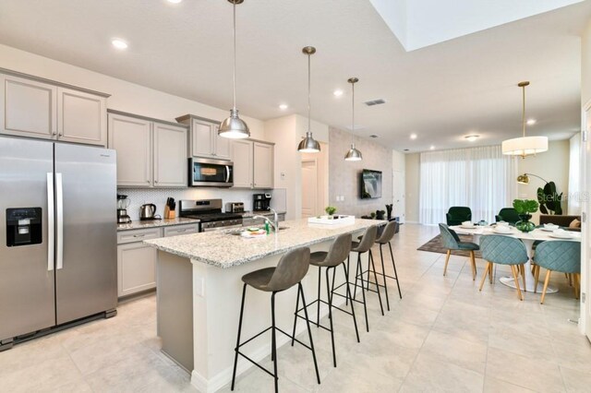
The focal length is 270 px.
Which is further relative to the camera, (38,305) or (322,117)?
(322,117)

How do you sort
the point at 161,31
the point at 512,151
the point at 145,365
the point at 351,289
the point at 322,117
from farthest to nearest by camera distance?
the point at 322,117, the point at 512,151, the point at 351,289, the point at 161,31, the point at 145,365

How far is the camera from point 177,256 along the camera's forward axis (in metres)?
2.05

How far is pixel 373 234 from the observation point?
9.30ft

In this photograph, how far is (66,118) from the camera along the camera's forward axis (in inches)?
111

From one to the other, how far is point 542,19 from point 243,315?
3502mm

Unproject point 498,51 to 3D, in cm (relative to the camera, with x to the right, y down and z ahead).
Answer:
(215, -154, 290)

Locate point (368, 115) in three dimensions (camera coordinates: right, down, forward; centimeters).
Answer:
(145, -159, 539)

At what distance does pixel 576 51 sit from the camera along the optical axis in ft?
9.52

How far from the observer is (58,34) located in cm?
260

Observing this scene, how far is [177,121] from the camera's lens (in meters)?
4.23

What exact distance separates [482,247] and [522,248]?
41 centimetres

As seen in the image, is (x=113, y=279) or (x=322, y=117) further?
(x=322, y=117)

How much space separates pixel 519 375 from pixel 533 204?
300cm

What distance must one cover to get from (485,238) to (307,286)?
2.57 metres

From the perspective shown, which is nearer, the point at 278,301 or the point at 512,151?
the point at 278,301

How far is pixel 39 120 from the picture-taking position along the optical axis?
2674mm

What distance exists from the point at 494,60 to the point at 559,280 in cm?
338

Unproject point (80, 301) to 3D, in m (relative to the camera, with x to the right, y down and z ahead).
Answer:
(-2.13, 1.04, 2.72)

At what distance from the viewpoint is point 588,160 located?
238cm

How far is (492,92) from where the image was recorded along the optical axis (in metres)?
4.14

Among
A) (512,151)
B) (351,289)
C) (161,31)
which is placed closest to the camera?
(161,31)

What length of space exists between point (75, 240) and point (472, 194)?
1049cm
